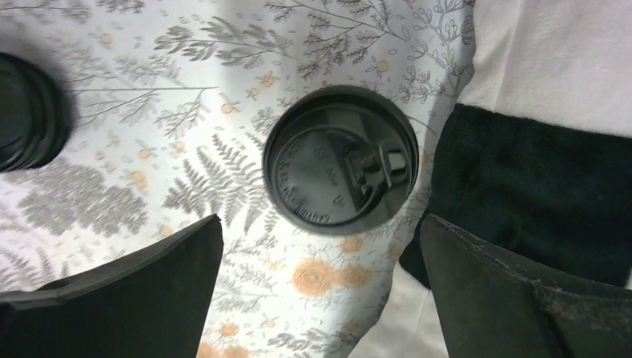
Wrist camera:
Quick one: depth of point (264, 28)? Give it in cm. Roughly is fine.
Roughly 27 cm
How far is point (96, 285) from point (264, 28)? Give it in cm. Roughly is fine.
Roughly 24 cm
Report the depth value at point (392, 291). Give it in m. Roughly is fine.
Roughly 0.32 m
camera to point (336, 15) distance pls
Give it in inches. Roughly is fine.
Roughly 11 in
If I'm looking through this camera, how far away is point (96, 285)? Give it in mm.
Roughly 77 mm
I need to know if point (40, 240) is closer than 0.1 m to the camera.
No
